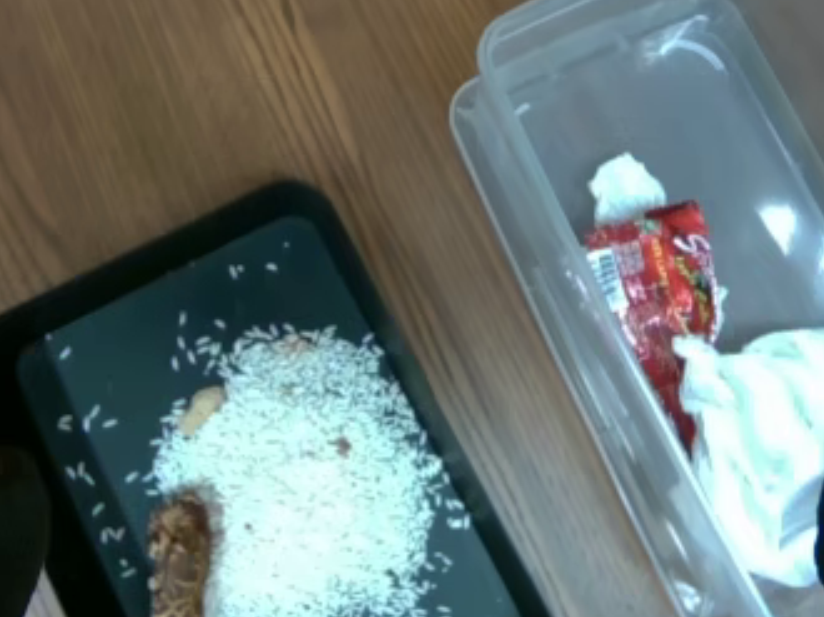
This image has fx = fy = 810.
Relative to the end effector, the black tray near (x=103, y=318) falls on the left.
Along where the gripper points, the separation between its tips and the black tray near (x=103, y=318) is 27 centimetres.
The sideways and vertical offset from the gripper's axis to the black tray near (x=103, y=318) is 17 centimetres to the left and 16 centimetres down.
